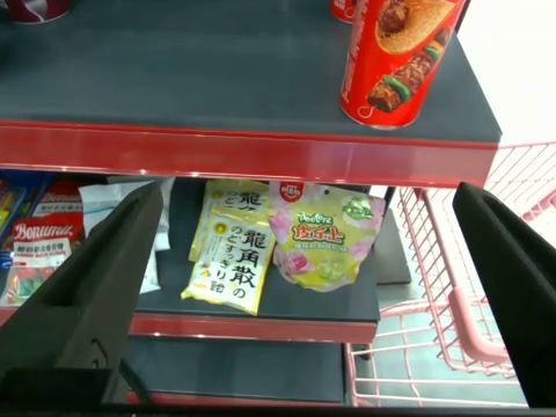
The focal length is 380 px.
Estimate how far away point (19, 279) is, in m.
0.647
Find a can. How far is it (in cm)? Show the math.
Position in the image: (402, 28)
Opposite edges: (349, 50), (437, 67)
Size in the image = √((437 - 349)² + (67 - 50)²) = 90 px
Physical size ≈ 6.0 cm
Distance = focal length · physical size / size in the image = 380 · 6.0 / 90 = 25.3 cm
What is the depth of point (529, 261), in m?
0.089
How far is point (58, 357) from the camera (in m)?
0.066
